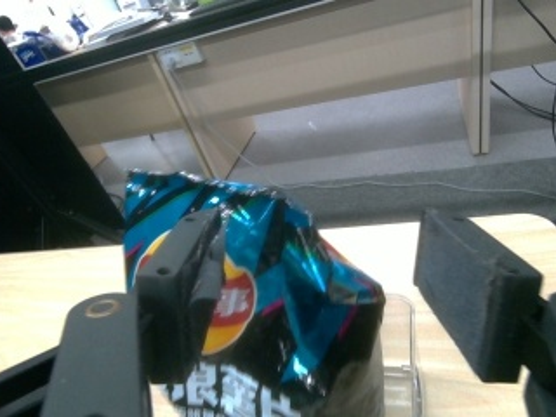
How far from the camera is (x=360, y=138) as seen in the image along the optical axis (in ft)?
6.142

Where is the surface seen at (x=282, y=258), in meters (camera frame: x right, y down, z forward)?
(0.002, 0.017, 0.129)

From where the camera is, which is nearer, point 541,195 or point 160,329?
point 160,329

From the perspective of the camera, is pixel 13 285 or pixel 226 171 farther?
pixel 226 171

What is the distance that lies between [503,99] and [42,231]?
2.078 m

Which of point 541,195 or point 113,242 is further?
point 113,242

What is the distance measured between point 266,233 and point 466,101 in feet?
5.485

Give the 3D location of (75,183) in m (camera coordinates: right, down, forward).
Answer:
(-0.736, -0.092, 1.389)

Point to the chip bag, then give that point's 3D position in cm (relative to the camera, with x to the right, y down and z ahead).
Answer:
(292, 287), at (0.5, 2.6, 12.5)

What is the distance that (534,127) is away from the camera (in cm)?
152.2

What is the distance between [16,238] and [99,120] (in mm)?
645

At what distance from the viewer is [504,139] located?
1.517 meters

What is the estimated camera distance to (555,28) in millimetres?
1121

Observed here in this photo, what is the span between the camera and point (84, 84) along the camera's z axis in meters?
1.662

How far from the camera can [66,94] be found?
171.7 centimetres

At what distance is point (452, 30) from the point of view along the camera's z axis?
4.027 ft

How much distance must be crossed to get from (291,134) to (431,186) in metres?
0.916

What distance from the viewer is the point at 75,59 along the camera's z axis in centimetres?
113.1
